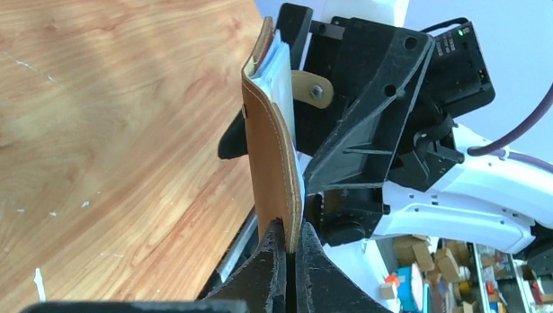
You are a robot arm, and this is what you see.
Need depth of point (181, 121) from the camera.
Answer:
42.6 cm
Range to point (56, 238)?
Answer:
27.4 cm
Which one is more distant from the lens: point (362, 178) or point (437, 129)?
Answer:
Point (437, 129)
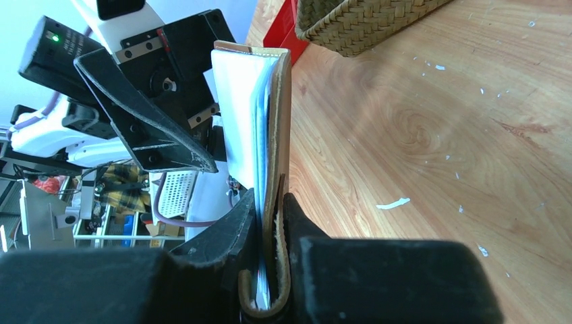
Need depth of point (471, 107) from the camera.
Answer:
18.2 cm
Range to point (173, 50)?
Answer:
25.5 cm
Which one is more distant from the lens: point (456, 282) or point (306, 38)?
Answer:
Point (306, 38)
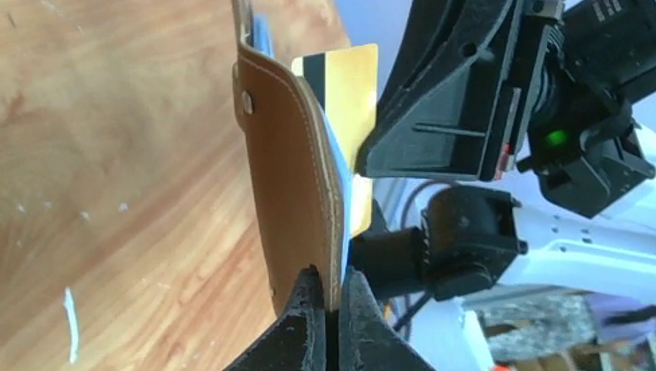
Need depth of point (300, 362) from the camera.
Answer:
8.6 cm
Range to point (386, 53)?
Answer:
77.2 cm
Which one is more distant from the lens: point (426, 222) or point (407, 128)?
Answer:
Point (426, 222)
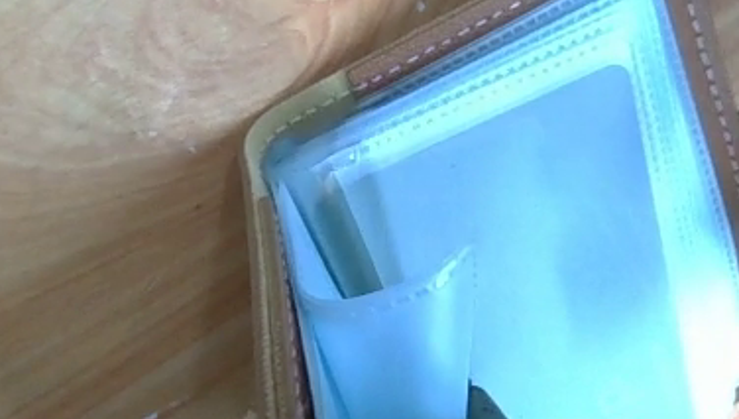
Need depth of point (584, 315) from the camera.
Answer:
14.3 cm
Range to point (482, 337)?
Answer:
13.8 cm
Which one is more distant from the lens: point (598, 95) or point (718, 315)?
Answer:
Point (718, 315)
